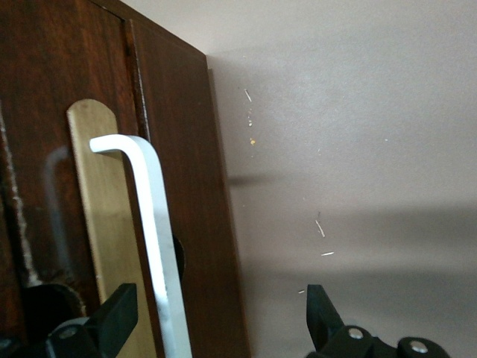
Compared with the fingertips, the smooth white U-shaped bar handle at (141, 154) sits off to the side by 3.7 cm to the left.
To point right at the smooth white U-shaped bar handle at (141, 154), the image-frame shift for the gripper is up.
